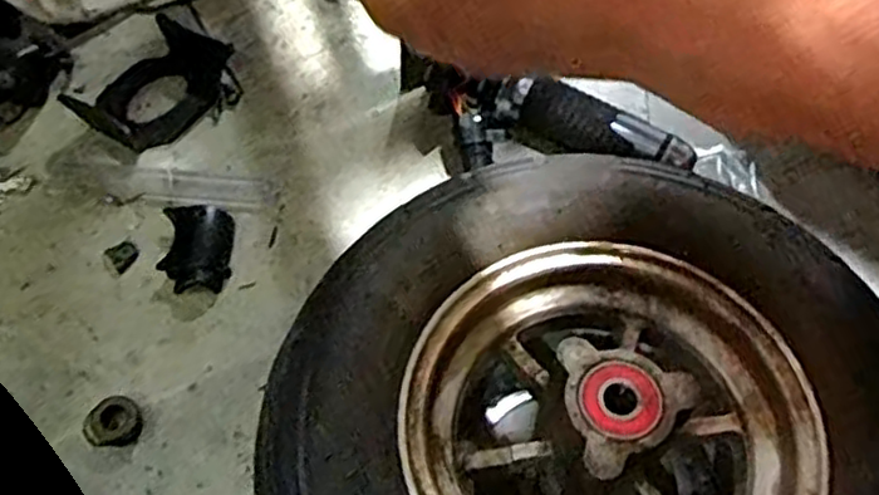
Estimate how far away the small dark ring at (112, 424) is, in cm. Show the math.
Opposite edges: (82, 423), (143, 423)
True size ≈ 3.1 cm
Size in pixels = 143 − 82 = 61 px
Focal length ≈ 810 px
Depth = focal length × true size / size in pixels = 810 × 3.1 / 61 = 41.2 cm
